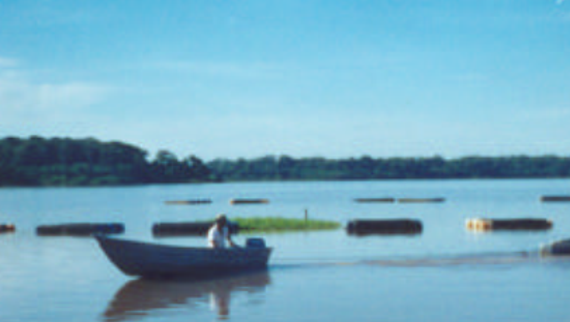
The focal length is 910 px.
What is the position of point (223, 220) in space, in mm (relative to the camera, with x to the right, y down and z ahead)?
(-2301, 2249, 34854)

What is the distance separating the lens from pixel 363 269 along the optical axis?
36.9m

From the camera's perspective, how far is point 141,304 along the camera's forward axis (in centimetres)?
2762

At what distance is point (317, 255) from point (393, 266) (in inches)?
311

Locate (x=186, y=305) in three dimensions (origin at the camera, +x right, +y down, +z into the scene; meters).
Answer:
(-2.86, 4.26, 27.03)

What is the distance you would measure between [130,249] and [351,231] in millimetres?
30931

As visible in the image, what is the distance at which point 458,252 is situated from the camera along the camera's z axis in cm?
4573

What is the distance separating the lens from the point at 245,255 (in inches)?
1416

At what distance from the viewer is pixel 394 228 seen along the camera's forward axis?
63435 millimetres

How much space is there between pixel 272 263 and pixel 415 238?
19286 mm

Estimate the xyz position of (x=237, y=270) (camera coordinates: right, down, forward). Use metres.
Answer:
(-1.83, 4.26, 35.60)

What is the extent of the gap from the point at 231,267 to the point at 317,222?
33.9m

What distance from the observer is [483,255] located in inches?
1691

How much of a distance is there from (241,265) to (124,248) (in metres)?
5.23

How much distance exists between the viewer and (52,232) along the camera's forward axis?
6343 centimetres

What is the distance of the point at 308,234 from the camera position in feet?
202

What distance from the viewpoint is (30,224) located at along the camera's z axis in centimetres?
8034
